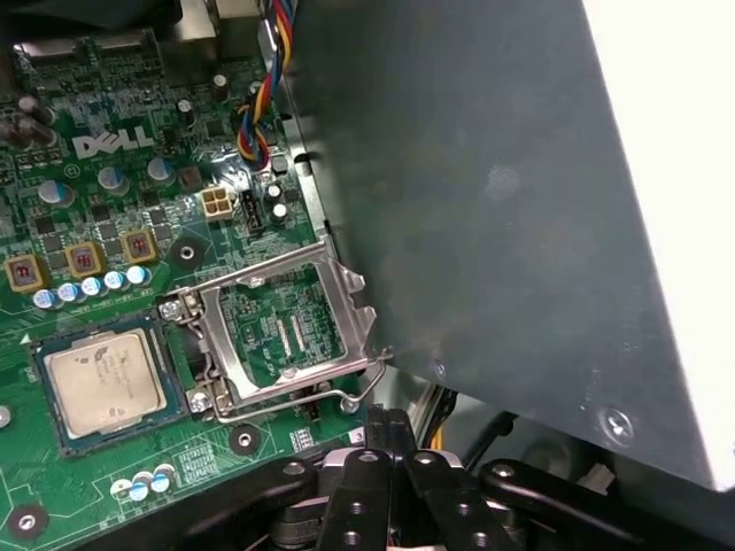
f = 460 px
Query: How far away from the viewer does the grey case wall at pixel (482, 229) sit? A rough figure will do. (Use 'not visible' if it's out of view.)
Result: 89 mm
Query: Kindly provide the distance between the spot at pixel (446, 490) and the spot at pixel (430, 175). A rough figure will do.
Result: 70 mm
